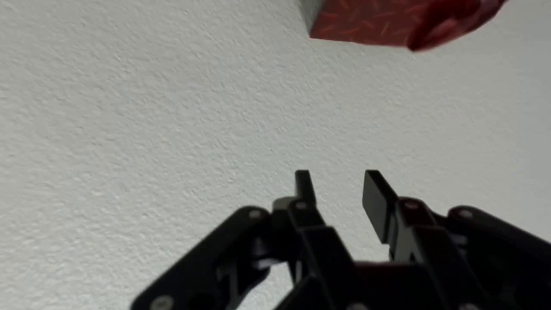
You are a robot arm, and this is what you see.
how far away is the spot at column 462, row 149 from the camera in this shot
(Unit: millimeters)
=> I'd say 500 mm.
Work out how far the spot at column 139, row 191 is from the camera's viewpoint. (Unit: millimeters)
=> Close to 374 mm.
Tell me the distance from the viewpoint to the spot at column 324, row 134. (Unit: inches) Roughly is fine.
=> I'd say 17 in.
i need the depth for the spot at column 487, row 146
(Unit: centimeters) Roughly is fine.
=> The camera is 51 cm from the spot at column 487, row 146.
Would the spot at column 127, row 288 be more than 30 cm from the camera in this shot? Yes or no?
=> Yes.
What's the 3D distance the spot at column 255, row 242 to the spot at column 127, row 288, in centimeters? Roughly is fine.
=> Just about 35 cm.
